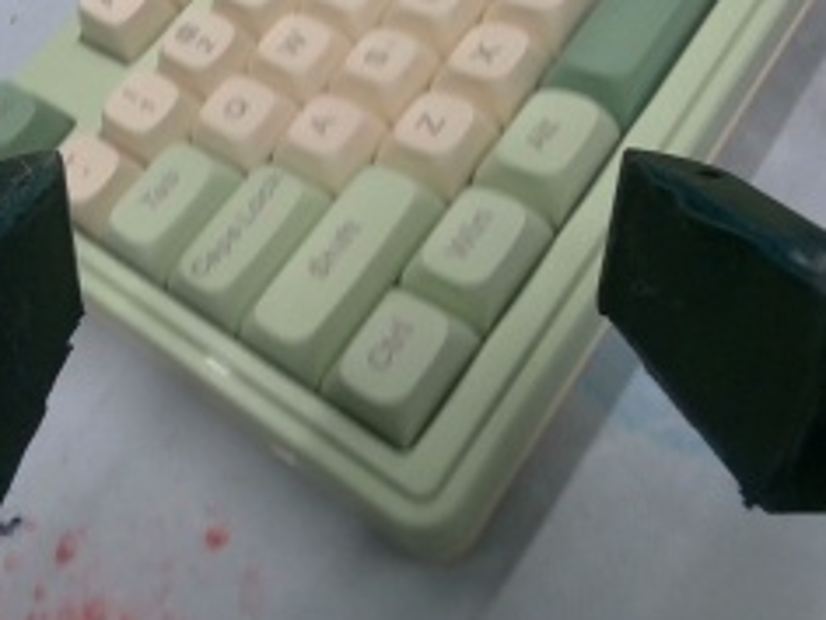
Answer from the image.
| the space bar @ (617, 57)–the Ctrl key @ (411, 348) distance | 6.6 centimeters. |
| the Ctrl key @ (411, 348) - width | 1.7 centimeters. |
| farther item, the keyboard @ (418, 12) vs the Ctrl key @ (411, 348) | The keyboard. |
